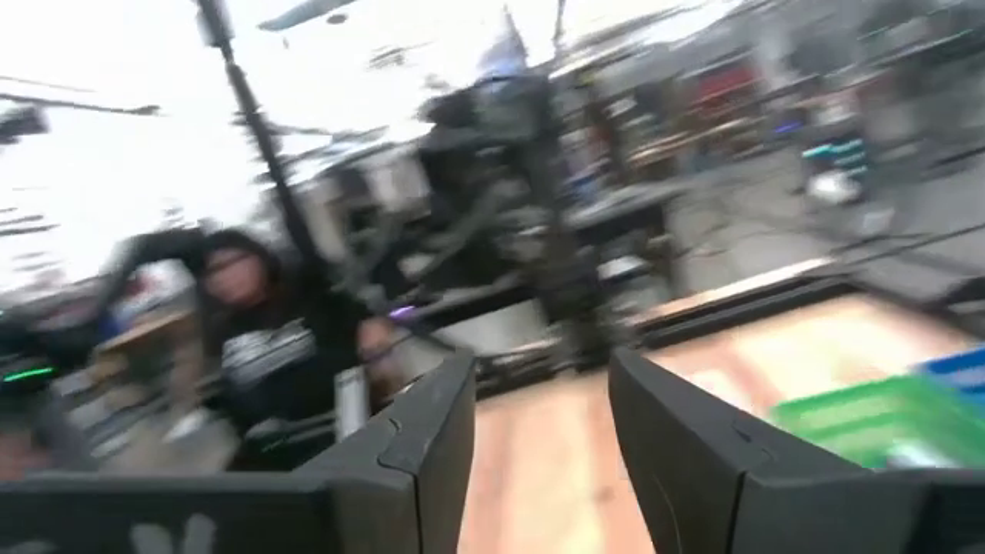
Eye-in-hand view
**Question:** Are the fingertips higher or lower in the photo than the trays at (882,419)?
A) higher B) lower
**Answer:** A

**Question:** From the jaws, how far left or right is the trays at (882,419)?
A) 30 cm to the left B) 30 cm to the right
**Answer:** B

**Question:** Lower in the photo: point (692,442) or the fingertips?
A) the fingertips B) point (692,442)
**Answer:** B

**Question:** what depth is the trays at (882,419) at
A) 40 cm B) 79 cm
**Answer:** A

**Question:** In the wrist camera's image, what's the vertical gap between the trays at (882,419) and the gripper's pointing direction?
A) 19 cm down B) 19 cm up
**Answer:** A

